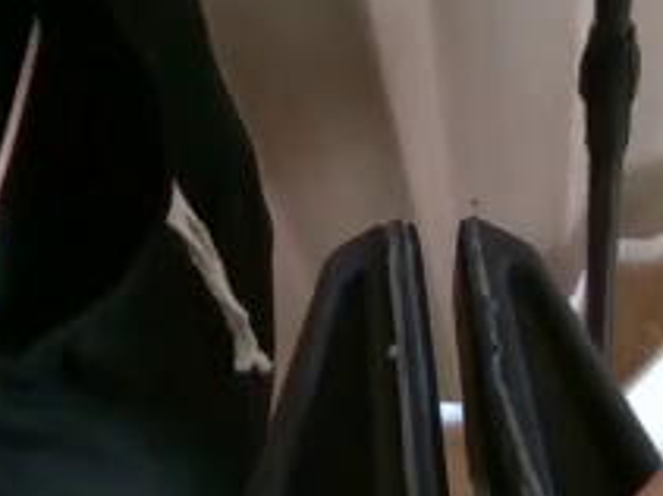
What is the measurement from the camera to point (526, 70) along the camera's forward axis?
0.952 m

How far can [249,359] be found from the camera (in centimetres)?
52.0

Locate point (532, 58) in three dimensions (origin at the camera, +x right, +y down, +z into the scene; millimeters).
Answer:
(184, -173, 939)

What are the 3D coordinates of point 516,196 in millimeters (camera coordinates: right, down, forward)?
(199, -55, 1096)

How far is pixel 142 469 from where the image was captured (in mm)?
402

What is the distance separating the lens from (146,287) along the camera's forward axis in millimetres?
385

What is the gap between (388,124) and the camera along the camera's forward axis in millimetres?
918

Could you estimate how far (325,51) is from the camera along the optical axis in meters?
0.821

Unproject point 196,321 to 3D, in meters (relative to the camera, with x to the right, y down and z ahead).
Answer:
(-0.058, 0.032, 0.443)

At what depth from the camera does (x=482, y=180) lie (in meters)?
1.043

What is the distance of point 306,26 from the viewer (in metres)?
0.794

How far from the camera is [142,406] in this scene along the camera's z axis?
403mm
